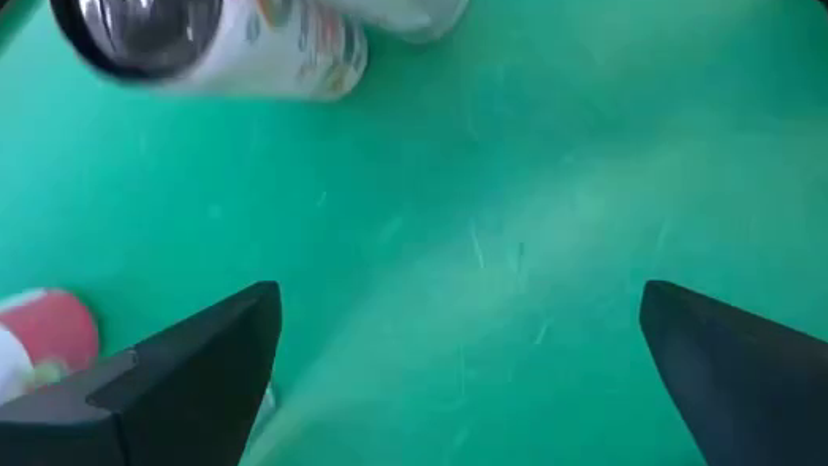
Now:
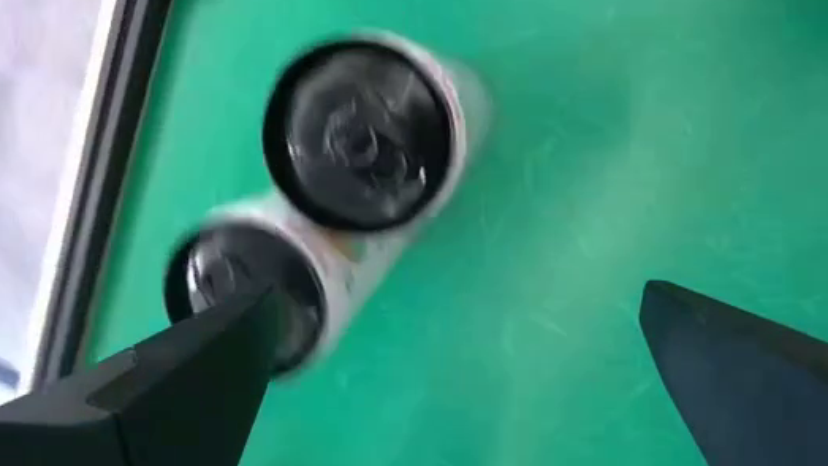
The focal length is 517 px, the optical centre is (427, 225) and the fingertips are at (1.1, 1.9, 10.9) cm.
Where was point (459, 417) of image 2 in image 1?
[316, 294]
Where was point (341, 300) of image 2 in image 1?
[235, 37]
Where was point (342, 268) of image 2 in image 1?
[252, 6]
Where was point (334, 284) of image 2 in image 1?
[235, 11]
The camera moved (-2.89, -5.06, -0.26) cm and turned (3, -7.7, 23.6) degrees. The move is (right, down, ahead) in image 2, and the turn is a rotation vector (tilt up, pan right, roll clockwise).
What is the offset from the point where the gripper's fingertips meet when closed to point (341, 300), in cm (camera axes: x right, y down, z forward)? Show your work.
In image 1: (235, 37)
Lens distortion: small
Without the rotation = (235, 37) rotated by (-3, 7.7, -23.6) degrees = (262, 147)
Shift in y = 147 − 300 = -153 px
Pixels from centre = 147 − 225 = -78 px
Depth = (focal length × move down − pixels from centre × move ahead) / shift = (517 × (-5.06) − (-78) × (-0.26)) / (-153) = (-2616.02 − 20.28) / (-153) = -2636.3 / (-153) = 17.2 cm
Right of the camera = (x − centre x) × depth / focal length = (341 − 427) × 17.2 / 517 = -2.9 cm
Down from the camera = (y − centre y) × depth / focal length = (300 − 225) × 17.2 / 517 = 2.5 cm
Offset = (right, down, depth) − fingertips = (-2.9, 2.5, 17.2) − (1.1, 1.9, 10.9) = (-4.0, 0.6, 6.3) cm
Would the fingertips close on that exact spot? no
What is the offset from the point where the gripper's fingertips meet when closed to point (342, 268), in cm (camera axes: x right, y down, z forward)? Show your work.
In image 1: (252, 6)
Lens distortion: small
Without the rotation = (252, 6) rotated by (-3, 7.7, -23.6) degrees = (265, 114)
Shift in y = 114 − 268 = -154 px
Pixels from centre = 114 − 225 = -111 px
Depth = (focal length × move down − pixels from centre × move ahead) / shift = (517 × (-5.06) − (-111) × (-0.26)) / (-154) = (-2616.02 − 28.86) / (-154) = -2644.88 / (-154) = 17.2 cm
Right of the camera = (x − centre x) × depth / focal length = (342 − 427) × 17.2 / 517 = -2.8 cm
Down from the camera = (y − centre y) × depth / focal length = (268 − 225) × 17.2 / 517 = 1.4 cm
Offset = (right, down, depth) − fingertips = (-2.8, 1.4, 17.2) − (1.1, 1.9, 10.9) = (-3.9, -0.5, 6.3) cm
Would the fingertips close on that exact spot? no
